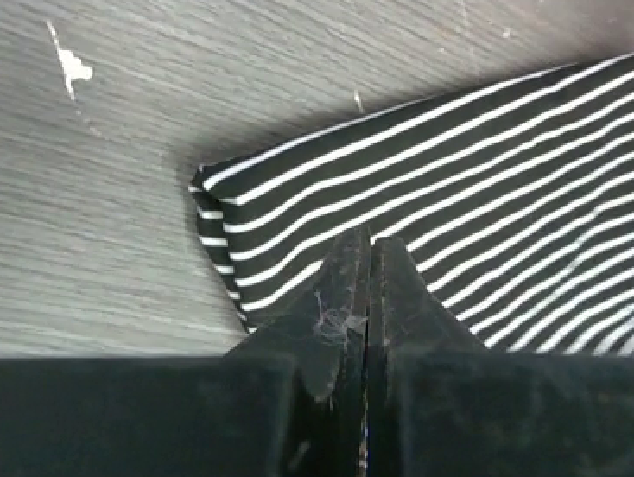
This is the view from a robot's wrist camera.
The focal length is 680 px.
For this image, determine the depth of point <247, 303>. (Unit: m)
Approx. 0.229 metres.
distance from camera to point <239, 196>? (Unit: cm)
Approx. 21.3 centimetres.
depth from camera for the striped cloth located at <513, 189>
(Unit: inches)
Approx. 10.8 inches.
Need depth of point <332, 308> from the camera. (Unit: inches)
Approx. 4.1 inches.
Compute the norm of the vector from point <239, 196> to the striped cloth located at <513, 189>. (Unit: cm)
Approx. 12.1 centimetres.
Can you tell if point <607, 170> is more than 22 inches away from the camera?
No.
